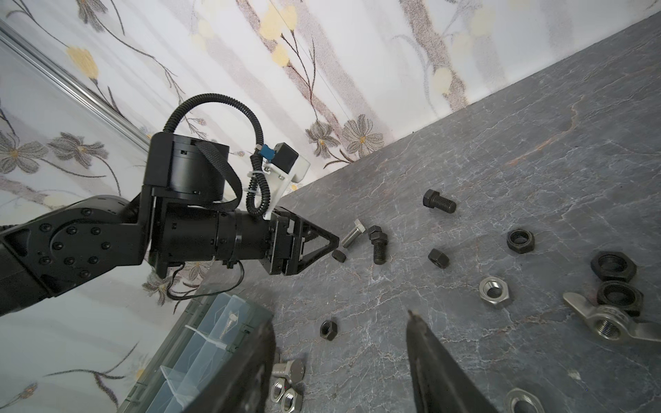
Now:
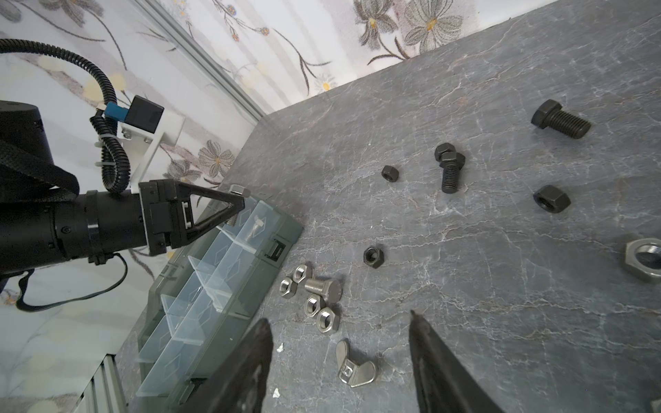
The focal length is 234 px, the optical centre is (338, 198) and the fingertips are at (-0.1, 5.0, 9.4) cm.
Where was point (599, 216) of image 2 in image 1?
[468, 266]
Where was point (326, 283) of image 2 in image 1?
[289, 363]
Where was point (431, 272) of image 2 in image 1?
[371, 333]
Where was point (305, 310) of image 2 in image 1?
[272, 397]
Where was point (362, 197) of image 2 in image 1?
[320, 277]
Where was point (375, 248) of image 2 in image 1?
[329, 322]
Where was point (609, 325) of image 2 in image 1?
[481, 347]
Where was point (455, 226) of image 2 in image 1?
[386, 290]
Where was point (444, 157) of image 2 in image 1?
[372, 237]
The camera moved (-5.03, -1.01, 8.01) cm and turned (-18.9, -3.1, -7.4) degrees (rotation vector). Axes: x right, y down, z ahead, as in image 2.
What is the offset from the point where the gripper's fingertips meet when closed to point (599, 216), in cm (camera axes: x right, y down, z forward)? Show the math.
Match in image 1: (468, 266)
Lens distortion: small
With the camera's turn undone = (468, 266) rotated by (18.9, 3.1, 7.4) degrees = (473, 204)
Parallax in x = 473 - 599 = -126 px
Pixels from centre = 473 - 338 = 135 px
Depth = (focal length * move right - pixels from centre * move ahead) / parallax = (234 * (-5.03) - 135 * 8.01) / (-126) = (-1177.02 - 1081.35) / (-126) = -2258.37 / (-126) = 17.9 cm
Right of the camera = (x - centre x) * depth / focal length = (599 - 338) * 17.9 / 234 = 20.0 cm
Down from the camera = (y - centre y) * depth / focal length = (216 - 198) * 17.9 / 234 = 1.4 cm
From the fingertips = (right, down, depth) - fingertips = (20.0, 1.4, 17.9) - (-0.1, 5.0, 9.4) = (20.1, -3.6, 8.5) cm
Would the fingertips close on that exact spot? no
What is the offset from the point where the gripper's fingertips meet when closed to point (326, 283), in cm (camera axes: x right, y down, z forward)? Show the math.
Match in image 1: (289, 363)
Lens distortion: small
With the camera's turn undone = (289, 363) rotated by (18.9, 3.1, 7.4) degrees = (295, 260)
Parallax in x = 295 - 326 = -31 px
Pixels from centre = 295 - 338 = -43 px
Depth = (focal length * move right - pixels from centre * move ahead) / parallax = (234 * (-5.03) - (-43) * 8.01) / (-31) = (-1177.02 - (-344.43)) / (-31) = -832.59 / (-31) = 26.9 cm
Right of the camera: about -1.4 cm
Down from the camera: about 9.2 cm
From the fingertips = (right, down, depth) - fingertips = (-1.4, 9.2, 26.9) - (-0.1, 5.0, 9.4) = (-1.3, 4.2, 17.5) cm
Would the fingertips close on that exact spot? no
